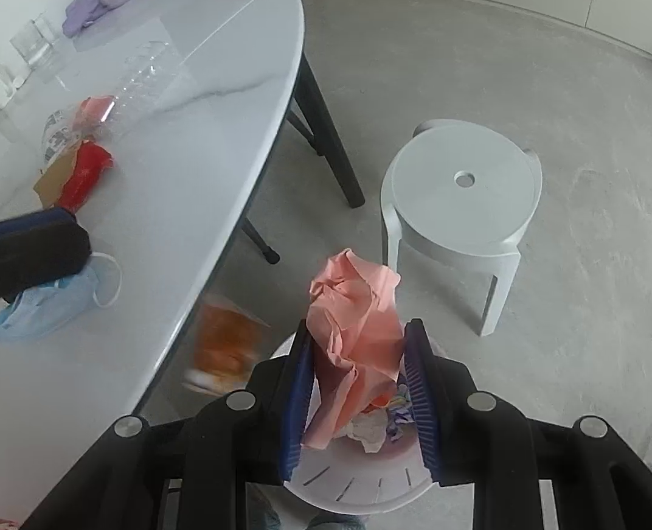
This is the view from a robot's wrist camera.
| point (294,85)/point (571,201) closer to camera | point (294,85) |
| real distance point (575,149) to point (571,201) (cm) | 23 |
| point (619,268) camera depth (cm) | 85 |
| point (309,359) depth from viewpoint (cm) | 11 |
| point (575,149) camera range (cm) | 104 |
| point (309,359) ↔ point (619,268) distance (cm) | 113 |
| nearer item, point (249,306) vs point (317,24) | point (249,306) |
